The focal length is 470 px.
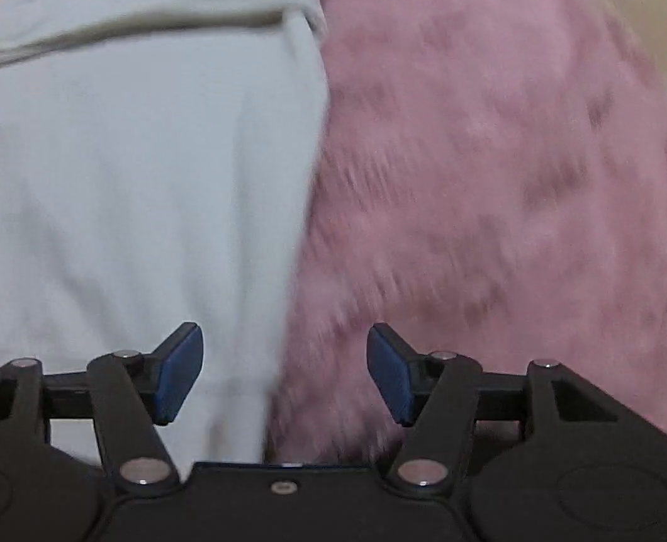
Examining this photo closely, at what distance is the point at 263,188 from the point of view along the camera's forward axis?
9.86 inches

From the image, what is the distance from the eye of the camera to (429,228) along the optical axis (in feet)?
0.76

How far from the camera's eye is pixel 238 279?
0.22m

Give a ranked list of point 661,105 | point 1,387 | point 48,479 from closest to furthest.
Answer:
1. point 48,479
2. point 1,387
3. point 661,105

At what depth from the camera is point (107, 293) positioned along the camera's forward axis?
22.6 cm

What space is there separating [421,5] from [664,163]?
232 millimetres

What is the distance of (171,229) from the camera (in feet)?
0.80

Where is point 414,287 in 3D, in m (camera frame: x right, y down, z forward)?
(0.038, 0.008, 0.215)

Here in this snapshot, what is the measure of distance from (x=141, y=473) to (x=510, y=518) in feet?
0.16

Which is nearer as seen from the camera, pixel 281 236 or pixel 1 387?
pixel 1 387

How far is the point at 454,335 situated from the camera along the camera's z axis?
0.666 feet

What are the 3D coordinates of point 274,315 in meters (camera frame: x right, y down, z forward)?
(-0.027, 0.020, 0.209)

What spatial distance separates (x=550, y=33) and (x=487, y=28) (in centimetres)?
5.9

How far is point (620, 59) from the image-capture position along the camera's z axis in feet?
1.03

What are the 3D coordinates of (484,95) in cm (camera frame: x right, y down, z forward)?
(10.3, -11.3, 28.4)

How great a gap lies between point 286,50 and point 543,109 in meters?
0.19

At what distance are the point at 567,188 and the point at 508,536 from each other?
0.24 m

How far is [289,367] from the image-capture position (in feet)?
0.65

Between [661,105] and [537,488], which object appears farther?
[661,105]

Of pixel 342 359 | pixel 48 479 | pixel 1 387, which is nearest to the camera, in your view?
pixel 48 479

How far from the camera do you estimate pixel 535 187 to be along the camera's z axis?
0.24m

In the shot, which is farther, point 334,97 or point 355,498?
point 334,97

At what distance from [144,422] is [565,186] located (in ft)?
0.82
